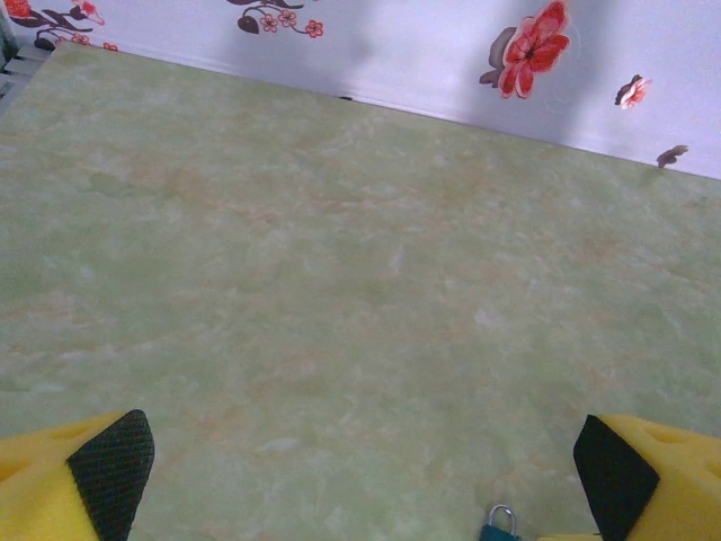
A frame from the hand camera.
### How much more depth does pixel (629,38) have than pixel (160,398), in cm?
Close to 20.4 cm.

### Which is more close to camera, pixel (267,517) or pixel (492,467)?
I'd say pixel (267,517).

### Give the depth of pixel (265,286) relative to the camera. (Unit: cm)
Maybe 38.4 cm.

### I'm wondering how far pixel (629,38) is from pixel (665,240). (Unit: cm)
It's about 24.9 cm.

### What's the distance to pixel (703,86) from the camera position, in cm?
Maybe 56.2 cm.

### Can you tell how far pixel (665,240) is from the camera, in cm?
Somewhere near 55.9 cm.

